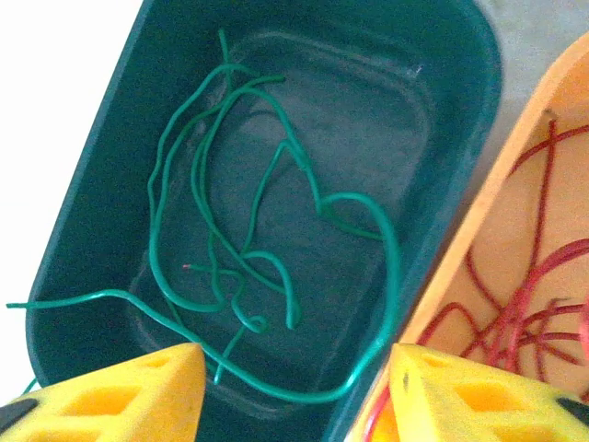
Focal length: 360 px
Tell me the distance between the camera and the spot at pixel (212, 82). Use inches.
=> Its depth is about 8.8 inches.
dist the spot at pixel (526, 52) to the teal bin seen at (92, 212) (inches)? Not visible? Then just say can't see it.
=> That's roughly 9.5 inches.
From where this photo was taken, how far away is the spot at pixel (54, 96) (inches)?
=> That's 10.2 inches.
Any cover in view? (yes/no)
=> No.
